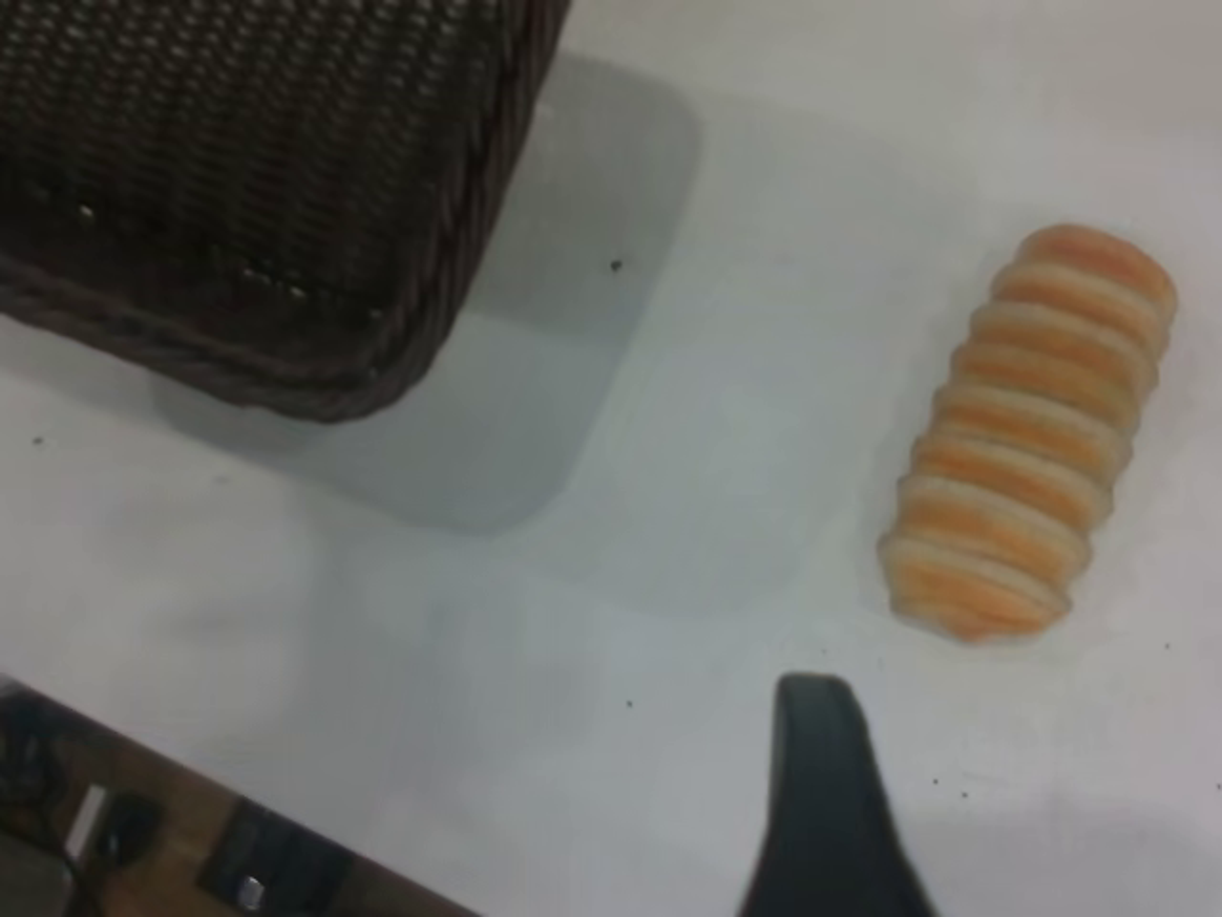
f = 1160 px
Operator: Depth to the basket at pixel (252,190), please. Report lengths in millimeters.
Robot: Approx. 467 mm
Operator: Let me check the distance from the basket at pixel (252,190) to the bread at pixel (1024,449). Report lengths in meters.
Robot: Approx. 0.308 m
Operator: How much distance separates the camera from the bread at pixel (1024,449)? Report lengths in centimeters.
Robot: Approx. 37.6 cm
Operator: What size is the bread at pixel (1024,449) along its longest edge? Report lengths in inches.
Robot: Approx. 5.7 in
